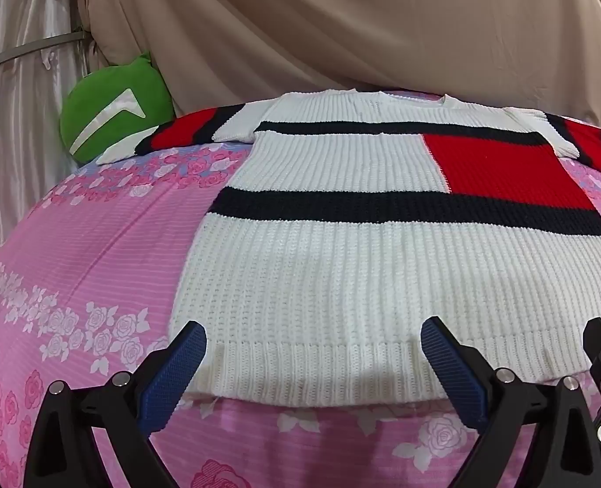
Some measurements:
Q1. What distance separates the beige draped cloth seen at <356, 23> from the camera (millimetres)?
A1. 382 mm

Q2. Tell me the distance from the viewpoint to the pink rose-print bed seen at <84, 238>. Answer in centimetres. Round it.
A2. 27 cm

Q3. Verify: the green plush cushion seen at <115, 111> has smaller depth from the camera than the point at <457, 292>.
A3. no

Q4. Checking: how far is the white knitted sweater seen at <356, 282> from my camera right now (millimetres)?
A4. 171 mm

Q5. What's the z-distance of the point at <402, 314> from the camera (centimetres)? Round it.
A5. 15 cm

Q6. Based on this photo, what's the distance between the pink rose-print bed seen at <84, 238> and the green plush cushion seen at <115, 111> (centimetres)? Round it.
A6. 49 cm

